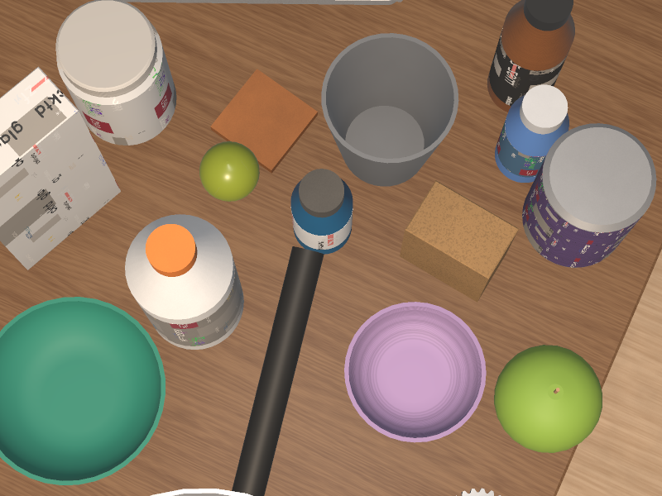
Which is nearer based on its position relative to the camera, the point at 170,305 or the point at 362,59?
the point at 170,305

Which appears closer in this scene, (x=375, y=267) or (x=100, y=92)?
(x=100, y=92)

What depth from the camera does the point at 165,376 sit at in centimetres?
100.4

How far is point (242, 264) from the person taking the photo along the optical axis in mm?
1023

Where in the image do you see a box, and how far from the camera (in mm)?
(457, 240), 946 mm

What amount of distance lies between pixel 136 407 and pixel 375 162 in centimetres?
24.0

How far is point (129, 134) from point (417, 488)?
0.321m

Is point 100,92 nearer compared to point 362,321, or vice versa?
point 100,92

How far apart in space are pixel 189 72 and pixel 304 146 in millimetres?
104

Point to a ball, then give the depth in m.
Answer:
[229, 171], 0.996 m

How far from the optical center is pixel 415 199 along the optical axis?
3.394 ft

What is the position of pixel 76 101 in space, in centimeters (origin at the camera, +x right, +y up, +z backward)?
(-17.4, 10.0, -97.5)

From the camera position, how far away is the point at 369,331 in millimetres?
995

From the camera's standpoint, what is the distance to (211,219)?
103.1 centimetres

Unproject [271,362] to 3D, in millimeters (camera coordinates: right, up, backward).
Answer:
(-39, -76, -946)

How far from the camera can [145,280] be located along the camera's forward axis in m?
0.886

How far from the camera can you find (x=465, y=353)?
3.268 ft

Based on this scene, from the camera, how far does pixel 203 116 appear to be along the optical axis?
105.0 centimetres

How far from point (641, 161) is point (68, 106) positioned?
0.367 metres
